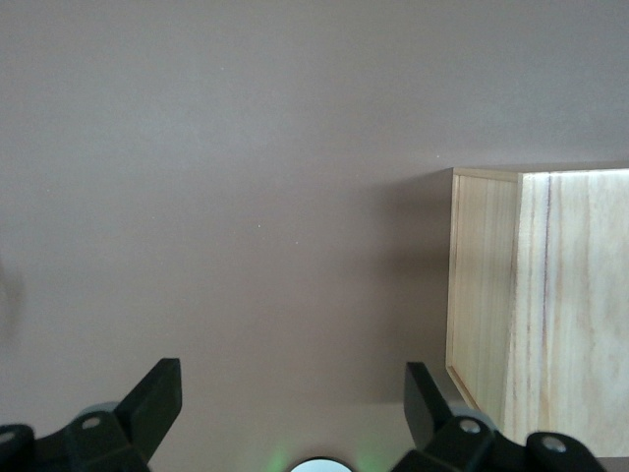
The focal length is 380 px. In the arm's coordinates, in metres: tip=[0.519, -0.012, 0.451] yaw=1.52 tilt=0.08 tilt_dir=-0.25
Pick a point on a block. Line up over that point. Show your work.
Block: at (538, 348)
Going straight down, the gripper lands at: (315, 231)
Error right in the picture ≈ 0.252 m
Error up in the picture ≈ -0.108 m
Picture right, in the arm's axes = (cos(yaw), sin(yaw)) = (cos(1.52), sin(1.52)) = (0.051, 0.999)
Picture up, in the arm's axes = (-sin(yaw), cos(yaw)) = (-0.999, 0.051)
Move = error right × picture right + error up × picture up = 0.252 × (0.051, 0.999) + (-0.108) × (-0.999, 0.051) = (0.121, 0.246) m
New position = tip + move = (0.519, -0.012) + (0.121, 0.246) = (0.640, 0.234) m
Distance to move = √(0.121² + 0.246²) = 0.274 m
Lined up to begin with (within 0.02 m)? 0.274 ≥ 0.02, so no
